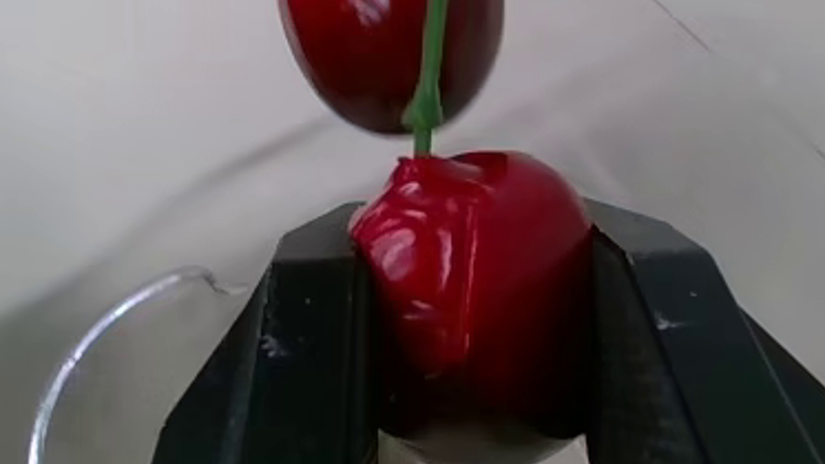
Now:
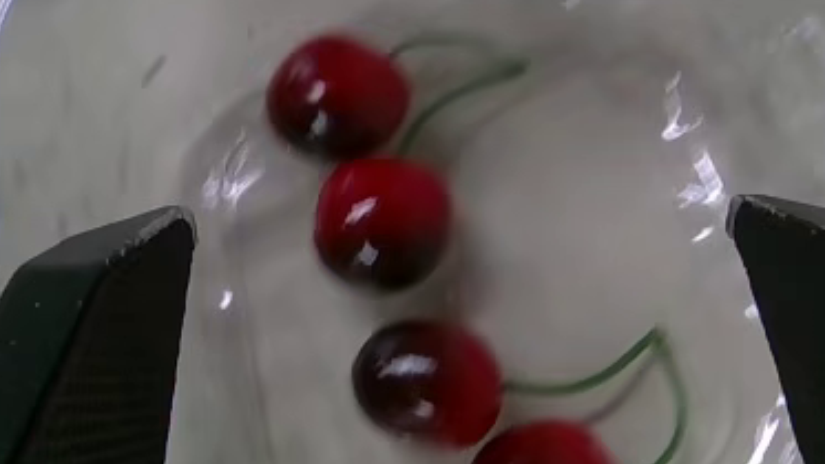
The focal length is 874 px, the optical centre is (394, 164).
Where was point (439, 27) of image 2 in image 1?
hidden
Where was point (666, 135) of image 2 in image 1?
hidden
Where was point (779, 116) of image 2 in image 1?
hidden
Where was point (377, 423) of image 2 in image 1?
out of view
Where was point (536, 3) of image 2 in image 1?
hidden
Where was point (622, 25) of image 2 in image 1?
hidden
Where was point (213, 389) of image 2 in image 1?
out of view
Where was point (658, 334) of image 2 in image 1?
out of view
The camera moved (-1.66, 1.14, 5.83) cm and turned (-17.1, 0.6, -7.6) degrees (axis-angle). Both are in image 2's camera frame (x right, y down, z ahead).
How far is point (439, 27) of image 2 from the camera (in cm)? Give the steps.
Same point in image 1: hidden, so can't triangulate
Depth by eye: about 22.1 cm
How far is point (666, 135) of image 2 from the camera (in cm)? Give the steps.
Same point in image 1: hidden, so can't triangulate
Depth by eye: about 20.8 cm
